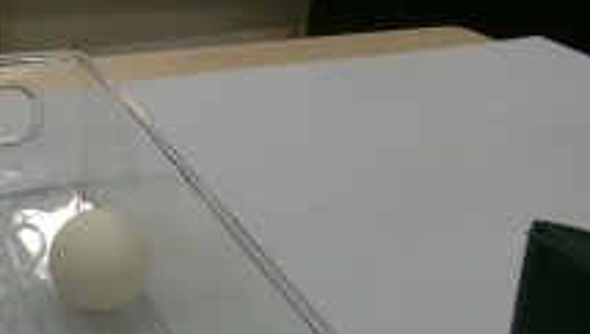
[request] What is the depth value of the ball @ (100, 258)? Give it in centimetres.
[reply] ~22.8 centimetres.
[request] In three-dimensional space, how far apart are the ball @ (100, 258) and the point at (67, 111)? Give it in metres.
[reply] ~0.095 metres.
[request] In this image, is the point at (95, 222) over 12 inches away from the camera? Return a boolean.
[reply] False
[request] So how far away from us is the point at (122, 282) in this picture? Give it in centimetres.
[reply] ~23.4 centimetres.
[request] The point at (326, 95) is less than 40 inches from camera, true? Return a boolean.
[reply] True
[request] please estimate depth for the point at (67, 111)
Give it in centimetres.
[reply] ~28.8 centimetres.
